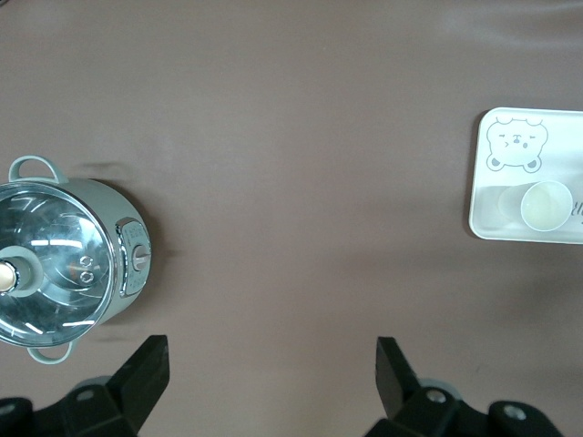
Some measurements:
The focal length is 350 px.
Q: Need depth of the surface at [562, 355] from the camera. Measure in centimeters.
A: 64 cm
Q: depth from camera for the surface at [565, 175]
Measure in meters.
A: 0.60 m
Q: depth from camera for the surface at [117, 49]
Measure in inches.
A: 23 in
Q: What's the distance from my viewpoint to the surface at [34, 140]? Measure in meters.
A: 0.61 m
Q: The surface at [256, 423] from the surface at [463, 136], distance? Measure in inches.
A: 25 in
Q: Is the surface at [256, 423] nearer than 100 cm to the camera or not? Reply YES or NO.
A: YES
